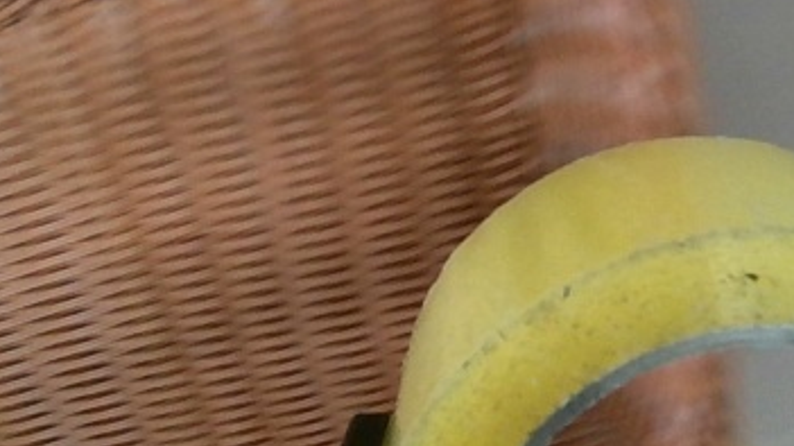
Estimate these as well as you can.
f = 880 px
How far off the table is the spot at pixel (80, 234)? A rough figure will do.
0 cm
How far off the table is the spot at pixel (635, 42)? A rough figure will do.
6 cm
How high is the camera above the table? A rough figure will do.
28 cm
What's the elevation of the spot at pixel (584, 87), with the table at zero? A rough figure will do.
4 cm
